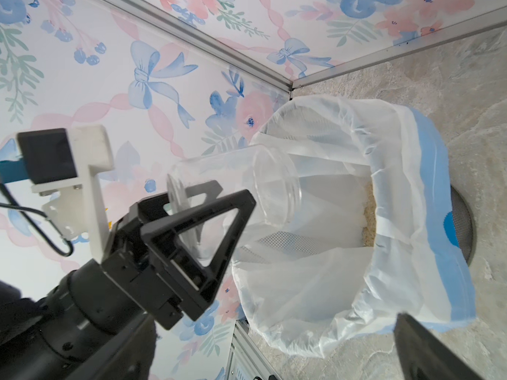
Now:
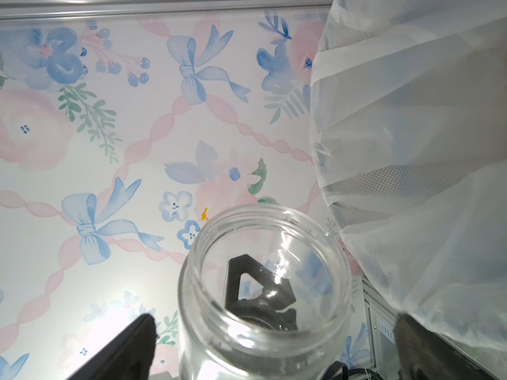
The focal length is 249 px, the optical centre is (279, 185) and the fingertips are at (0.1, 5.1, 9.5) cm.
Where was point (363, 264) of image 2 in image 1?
[242, 295]
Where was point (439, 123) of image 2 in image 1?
[319, 210]
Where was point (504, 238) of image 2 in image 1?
[331, 296]
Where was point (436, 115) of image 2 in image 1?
[319, 205]
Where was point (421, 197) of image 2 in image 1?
[295, 256]
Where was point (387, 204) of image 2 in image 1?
[272, 255]
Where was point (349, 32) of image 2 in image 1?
[281, 130]
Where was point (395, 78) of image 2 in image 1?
[302, 170]
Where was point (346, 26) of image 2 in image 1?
[281, 127]
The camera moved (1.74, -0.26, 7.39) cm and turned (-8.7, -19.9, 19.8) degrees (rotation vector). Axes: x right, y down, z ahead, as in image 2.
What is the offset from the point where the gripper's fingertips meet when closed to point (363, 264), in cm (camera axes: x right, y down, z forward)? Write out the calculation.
In image 1: (242, 295)
Lens distortion: small, but non-square pixels can throw off triangulation
Estimated depth ≈ 22.5 cm
Right of the camera ≈ 7.7 cm
Down from the camera ≈ 6.7 cm
From the fingertips = (right, down, depth) - fingertips = (7.7, 6.7, 22.5) - (0.1, 5.1, 9.5) = (7.6, 1.6, 13.0) cm
If I closed now, would that point be between the fingertips? no
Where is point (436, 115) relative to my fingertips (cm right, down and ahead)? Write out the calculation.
In image 1: (319, 205)
Lens distortion: small
With the camera's turn undone = (319, 205) rotated by (8.7, 19.9, -19.8) degrees = (414, 135)
Disparity in x = 414 - 436 = -22 px
Pixels from centre = 414 - 279 = 135 px
Depth = (focal length * move right - pixels from centre * move ahead) / disparity = (249 * 1.74 - 135 * 7.39) / (-22) = (433.26 - 997.65) / (-22) = -564.39 / (-22) = 25.7 cm
Right of the camera ≈ 16.3 cm
Down from the camera ≈ -6.7 cm
From the fingertips = (right, down, depth) - fingertips = (16.3, -6.7, 25.7) - (0.1, 5.1, 9.5) = (16.2, -11.8, 16.2) cm
If I closed now, would that point be between the fingertips? no
